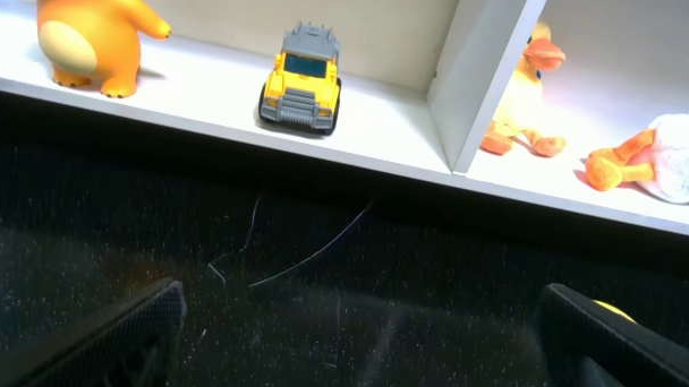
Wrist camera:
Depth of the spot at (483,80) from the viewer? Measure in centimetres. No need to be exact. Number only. 28
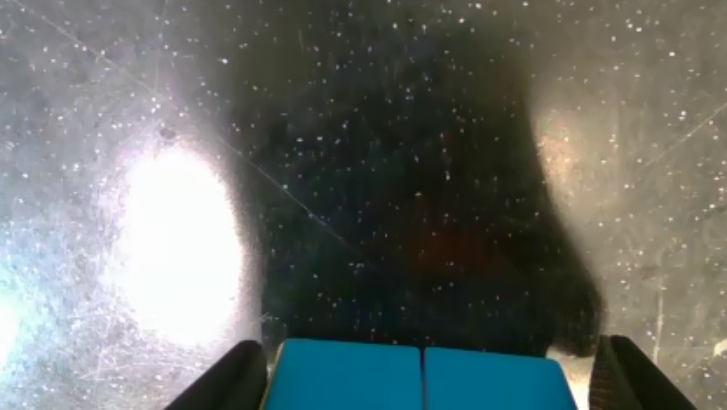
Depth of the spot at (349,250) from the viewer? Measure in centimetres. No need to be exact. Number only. 10
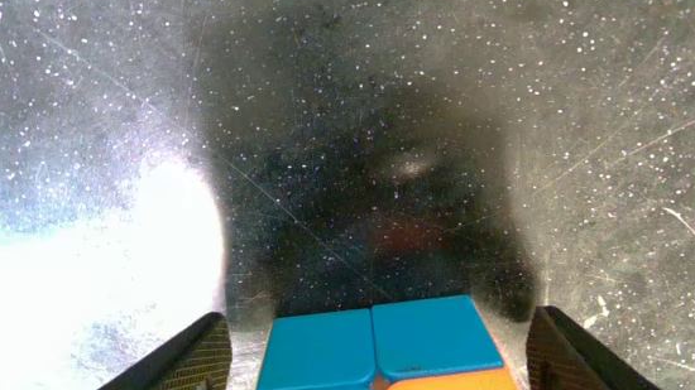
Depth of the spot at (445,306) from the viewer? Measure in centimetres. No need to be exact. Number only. 10
